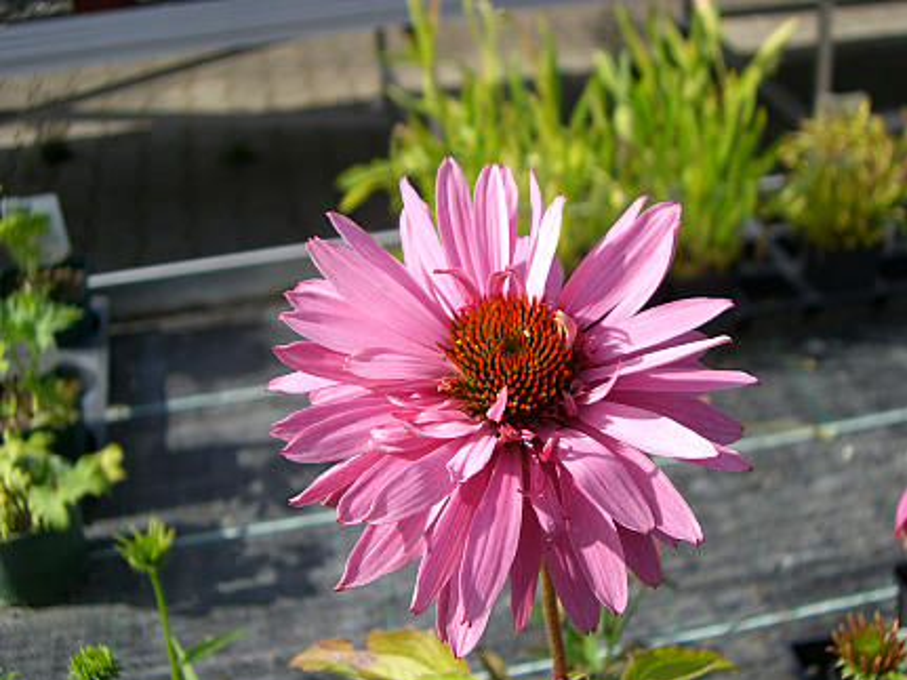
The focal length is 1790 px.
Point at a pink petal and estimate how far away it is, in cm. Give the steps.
Pixel: (493, 537)
Edge pixels: (472, 620), (512, 451)
Span in the image = √((512 − 472)² + (620 − 451)²) = 174 px
Physical span ≈ 3.8 cm
Depth = focal length × physical span ÷ span in the image = 1790 × 3.8 ÷ 174 = 39.1 cm
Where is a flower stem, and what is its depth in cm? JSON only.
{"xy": [554, 643], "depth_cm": 44.4}
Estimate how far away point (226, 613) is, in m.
0.659
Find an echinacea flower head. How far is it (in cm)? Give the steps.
Pixel: (501, 401)
Edge pixels: (308, 245), (699, 540)
Span in the image = √((699 − 308)² + (540 − 245)²) = 490 px
Physical span ≈ 11.2 cm
Depth = focal length × physical span ÷ span in the image = 1790 × 11.2 ÷ 490 = 40.9 cm
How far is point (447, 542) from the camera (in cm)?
40.3
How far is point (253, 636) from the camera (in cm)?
64.9
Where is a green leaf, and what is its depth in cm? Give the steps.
Pixel: (384, 657)
Edge pixels: (291, 662), (464, 662)
Span in the image = 464 − 291 = 173 px
Physical span ≈ 4.8 cm
Depth = focal length × physical span ÷ span in the image = 1790 × 4.8 ÷ 173 = 49.7 cm
